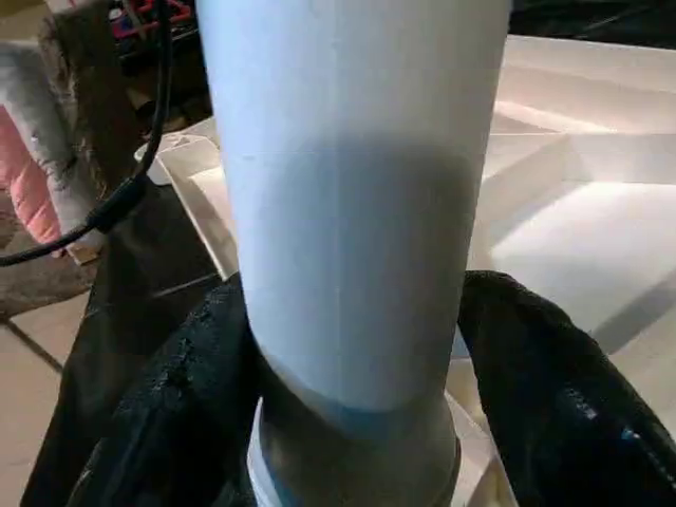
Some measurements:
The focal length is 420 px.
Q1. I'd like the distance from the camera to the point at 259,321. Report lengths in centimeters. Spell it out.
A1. eight centimetres

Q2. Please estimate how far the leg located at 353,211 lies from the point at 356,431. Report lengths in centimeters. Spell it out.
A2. four centimetres

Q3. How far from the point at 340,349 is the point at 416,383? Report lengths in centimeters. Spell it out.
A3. two centimetres

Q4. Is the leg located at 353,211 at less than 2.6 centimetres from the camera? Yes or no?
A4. no

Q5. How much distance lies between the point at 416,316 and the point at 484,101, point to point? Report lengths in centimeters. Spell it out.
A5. four centimetres

